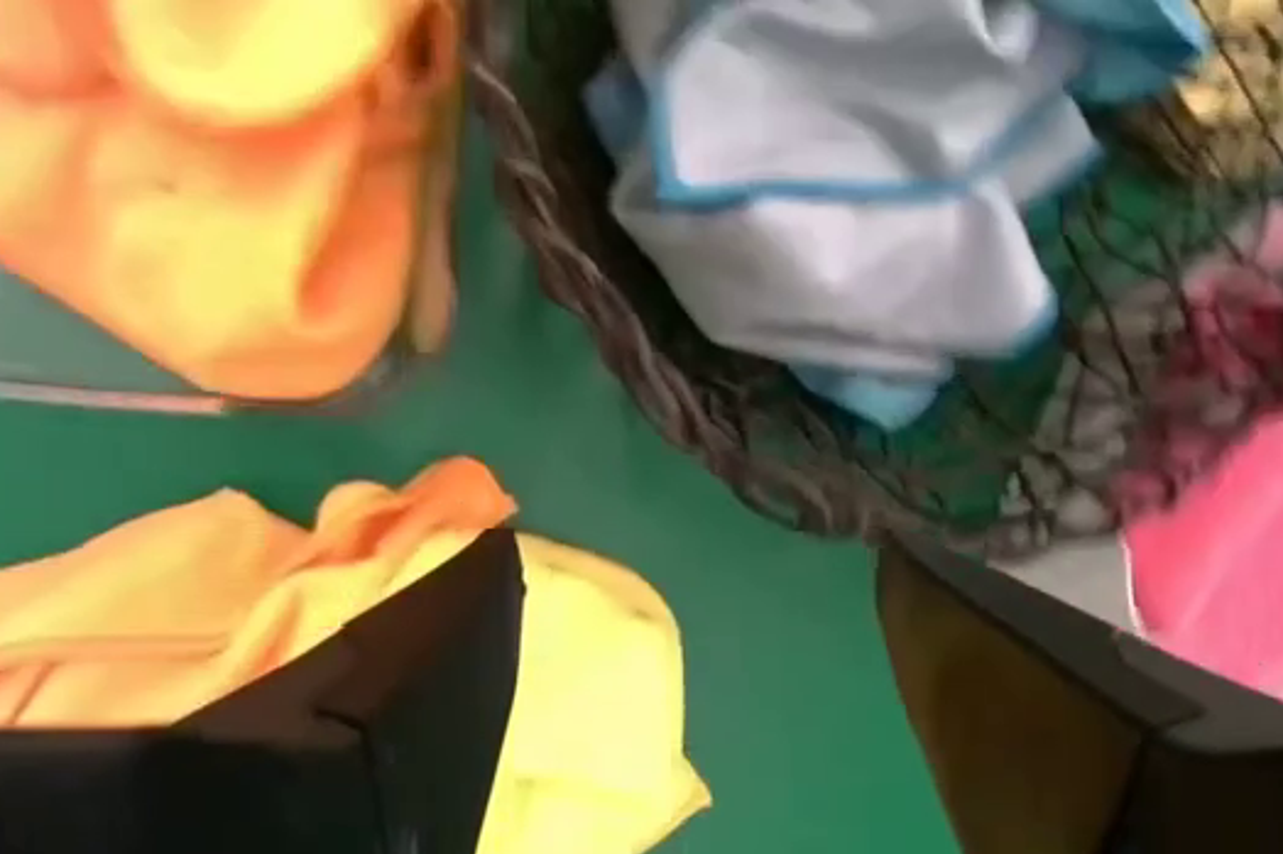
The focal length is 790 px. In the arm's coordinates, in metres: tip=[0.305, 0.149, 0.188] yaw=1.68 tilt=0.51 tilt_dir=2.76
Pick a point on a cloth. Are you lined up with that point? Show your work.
Cloth: pixel (182, 170)
Spot straight below the gripper: (526, 534)
Gap right in the picture ≈ -0.105 m
Gap up in the picture ≈ 0.103 m
Picture right, in the arm's axes = (cos(yaw), sin(yaw)) = (cos(1.68), sin(1.68)) = (-0.109, 0.994)
Picture up, in the arm's axes = (-sin(yaw), cos(yaw)) = (-0.994, -0.109)
Move = gap right × picture right + gap up × picture up = -0.105 × (-0.109, 0.994) + 0.103 × (-0.994, -0.109) = (-0.091, -0.116) m
Goal = tip + move = (0.305, 0.149) + (-0.091, -0.116) = (0.214, 0.033) m
Distance to move = √((-0.091)² + (-0.116)²) = 0.147 m
Lined up (within 0.02 m)? 0.147 ≥ 0.02, so no
